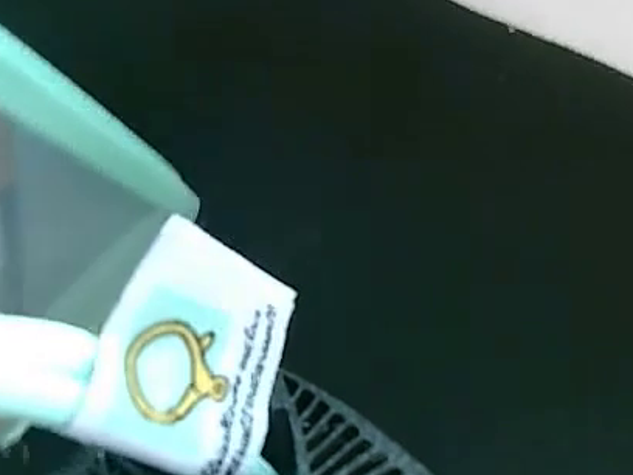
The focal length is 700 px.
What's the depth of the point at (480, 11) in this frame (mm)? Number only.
373

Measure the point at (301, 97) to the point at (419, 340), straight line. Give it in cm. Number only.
13.9

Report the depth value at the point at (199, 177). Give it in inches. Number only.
13.4

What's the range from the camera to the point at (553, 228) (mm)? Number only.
328

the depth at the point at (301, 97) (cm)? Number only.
36.2

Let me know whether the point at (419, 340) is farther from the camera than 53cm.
nope

